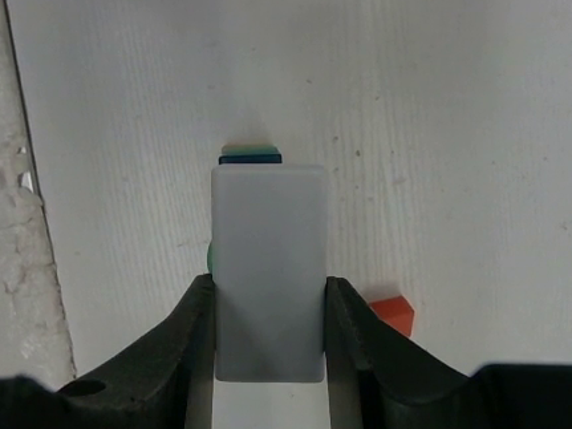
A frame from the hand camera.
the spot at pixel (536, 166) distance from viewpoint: 30.8 cm
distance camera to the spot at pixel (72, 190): 30.1 cm
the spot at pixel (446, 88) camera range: 29.9 cm
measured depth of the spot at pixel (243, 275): 13.7 cm
